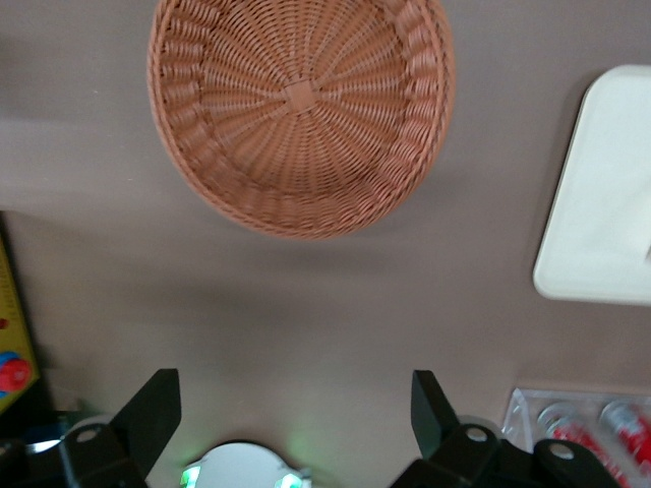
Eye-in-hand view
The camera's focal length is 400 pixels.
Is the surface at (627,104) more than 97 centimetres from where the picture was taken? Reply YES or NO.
NO.
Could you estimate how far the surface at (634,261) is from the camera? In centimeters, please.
48.4 centimetres.
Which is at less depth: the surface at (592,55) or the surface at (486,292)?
The surface at (592,55).
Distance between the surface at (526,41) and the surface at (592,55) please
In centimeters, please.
7.0 centimetres.
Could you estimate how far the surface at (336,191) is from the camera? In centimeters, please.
45.1 centimetres.
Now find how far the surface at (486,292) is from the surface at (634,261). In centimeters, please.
17.9 centimetres.
